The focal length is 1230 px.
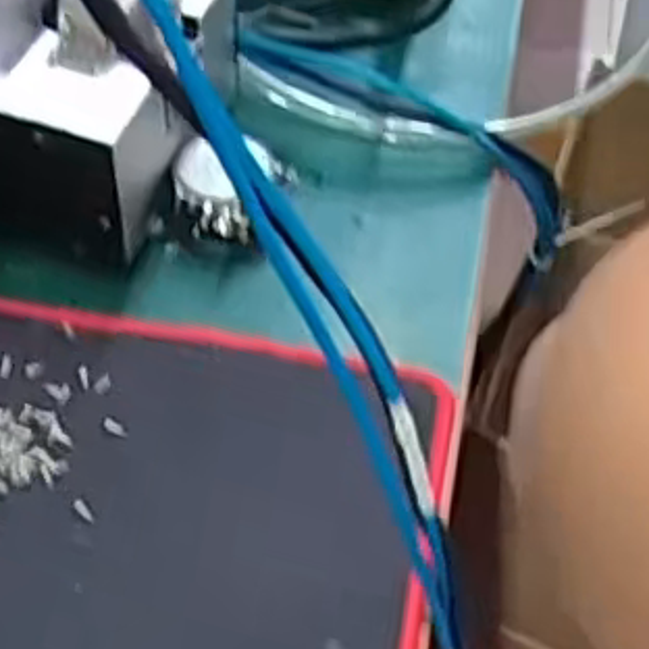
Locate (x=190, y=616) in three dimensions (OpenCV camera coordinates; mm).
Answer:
(-46, 99, 430)

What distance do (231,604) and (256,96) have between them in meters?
0.250

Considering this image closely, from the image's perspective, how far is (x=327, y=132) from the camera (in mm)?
573

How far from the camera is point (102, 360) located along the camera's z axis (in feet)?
1.570

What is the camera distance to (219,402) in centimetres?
45.7

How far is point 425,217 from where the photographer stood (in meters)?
0.546

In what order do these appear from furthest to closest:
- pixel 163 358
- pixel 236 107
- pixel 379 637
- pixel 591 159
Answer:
pixel 591 159 → pixel 236 107 → pixel 163 358 → pixel 379 637

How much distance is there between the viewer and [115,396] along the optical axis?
18.45 inches

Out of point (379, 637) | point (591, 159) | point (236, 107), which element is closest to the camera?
point (379, 637)

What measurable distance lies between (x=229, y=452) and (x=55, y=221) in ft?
0.405

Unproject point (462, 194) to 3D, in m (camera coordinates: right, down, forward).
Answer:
(0.061, -0.058, 0.547)

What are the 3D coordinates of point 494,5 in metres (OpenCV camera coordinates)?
(0.090, -0.169, 0.643)

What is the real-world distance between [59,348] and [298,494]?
0.381 feet

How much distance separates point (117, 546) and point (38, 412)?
63 mm

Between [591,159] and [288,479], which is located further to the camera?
[591,159]

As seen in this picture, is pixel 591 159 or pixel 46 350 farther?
pixel 591 159

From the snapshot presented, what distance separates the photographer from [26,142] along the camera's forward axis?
46.3 centimetres

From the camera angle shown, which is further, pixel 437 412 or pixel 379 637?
pixel 437 412

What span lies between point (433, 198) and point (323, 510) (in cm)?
17.6

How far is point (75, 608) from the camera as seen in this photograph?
16.95 inches

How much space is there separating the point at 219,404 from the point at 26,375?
7.9cm

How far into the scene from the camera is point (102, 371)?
1.561 ft

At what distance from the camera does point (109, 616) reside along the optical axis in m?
0.431
